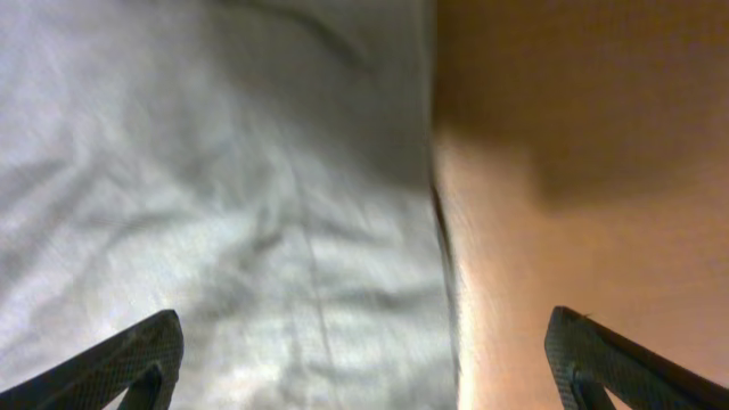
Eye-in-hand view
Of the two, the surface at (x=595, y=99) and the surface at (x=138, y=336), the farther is the surface at (x=595, y=99).
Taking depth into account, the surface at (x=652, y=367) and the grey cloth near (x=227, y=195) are 123 mm apart.
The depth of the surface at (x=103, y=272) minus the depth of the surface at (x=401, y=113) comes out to 39 mm.
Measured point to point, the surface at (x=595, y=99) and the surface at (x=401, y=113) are 55 mm apart.
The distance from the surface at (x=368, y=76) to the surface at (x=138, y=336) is 89 mm.
